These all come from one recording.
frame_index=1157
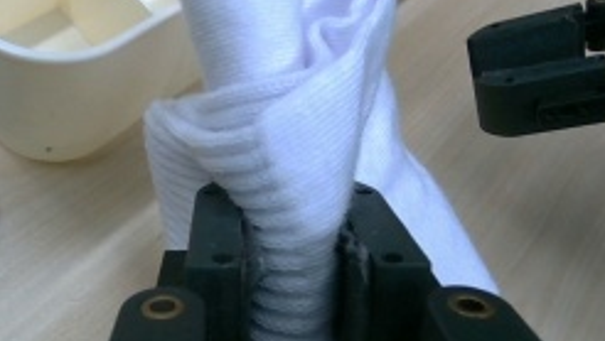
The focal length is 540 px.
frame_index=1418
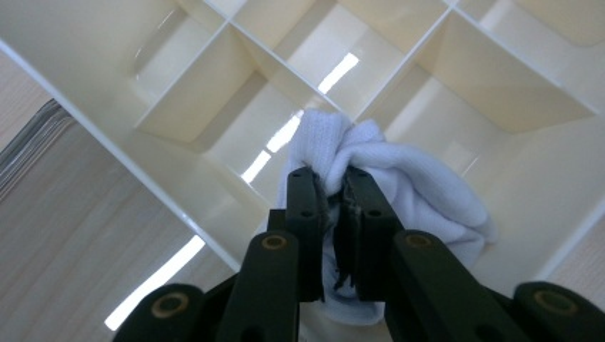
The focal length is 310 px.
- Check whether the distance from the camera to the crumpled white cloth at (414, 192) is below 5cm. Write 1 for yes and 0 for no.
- 0
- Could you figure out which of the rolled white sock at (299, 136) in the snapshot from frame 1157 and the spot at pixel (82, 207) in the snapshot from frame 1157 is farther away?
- the spot at pixel (82, 207) in the snapshot from frame 1157
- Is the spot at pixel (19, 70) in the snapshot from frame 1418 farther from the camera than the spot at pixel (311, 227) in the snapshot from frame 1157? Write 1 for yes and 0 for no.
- 1
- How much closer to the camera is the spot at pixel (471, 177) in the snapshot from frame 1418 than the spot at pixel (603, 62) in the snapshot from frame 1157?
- 2.9cm
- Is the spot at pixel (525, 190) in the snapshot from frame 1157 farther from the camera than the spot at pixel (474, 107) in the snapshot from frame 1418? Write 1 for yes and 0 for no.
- 1
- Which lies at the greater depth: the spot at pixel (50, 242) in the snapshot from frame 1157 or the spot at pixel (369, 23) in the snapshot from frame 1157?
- the spot at pixel (50, 242) in the snapshot from frame 1157
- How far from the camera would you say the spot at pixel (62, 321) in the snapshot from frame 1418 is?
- 16.8cm
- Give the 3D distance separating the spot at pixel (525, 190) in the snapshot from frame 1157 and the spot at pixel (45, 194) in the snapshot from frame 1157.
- 22.5cm
